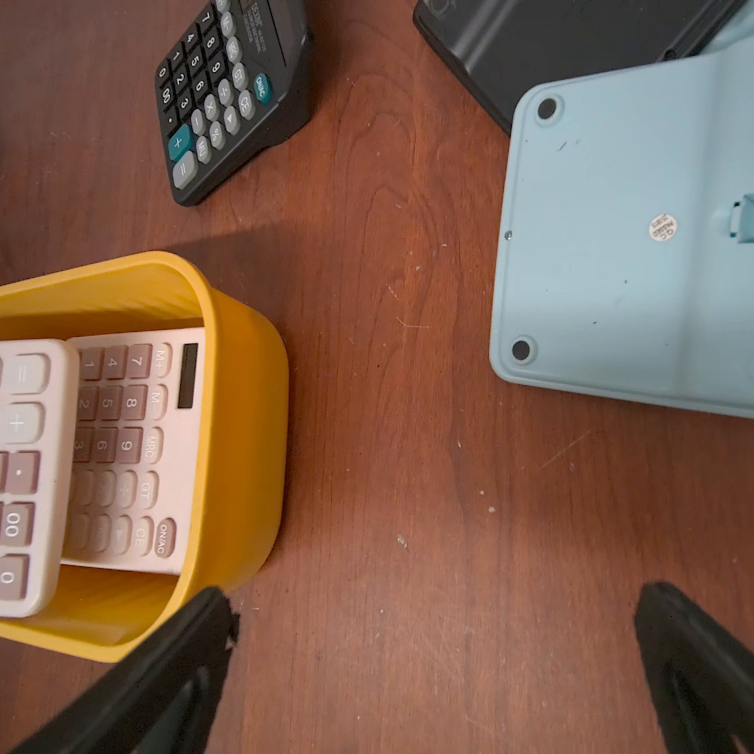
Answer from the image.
Prompt: Say the black plastic case at (511, 45) is blown leftward. Does it drift toward the middle or the edge of the image? Format: JSON
Response: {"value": "the middle"}

Prompt: If the black plastic calculator at (234, 69) were moved across to the opposite side of the gripper, which way would it go in the image, right or left? Format: JSON
Response: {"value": "right"}

